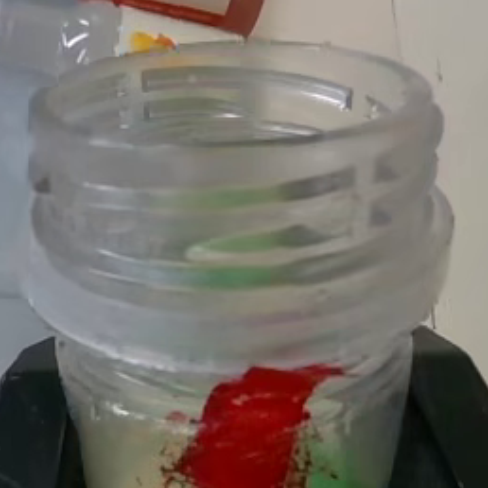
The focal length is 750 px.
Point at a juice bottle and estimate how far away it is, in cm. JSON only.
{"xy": [233, 366], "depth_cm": 5.9}
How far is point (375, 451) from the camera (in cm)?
6.7
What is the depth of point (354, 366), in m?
0.06
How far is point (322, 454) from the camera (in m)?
0.06
